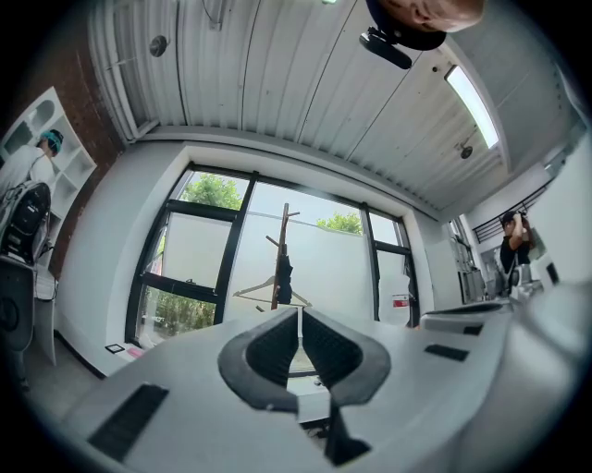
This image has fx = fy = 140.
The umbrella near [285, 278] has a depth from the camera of 0.68 m.
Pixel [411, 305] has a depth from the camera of 1.68 m.
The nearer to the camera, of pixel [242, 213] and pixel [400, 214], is pixel [242, 213].
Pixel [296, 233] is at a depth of 1.61 m.
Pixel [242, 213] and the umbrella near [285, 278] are 0.98 m apart.
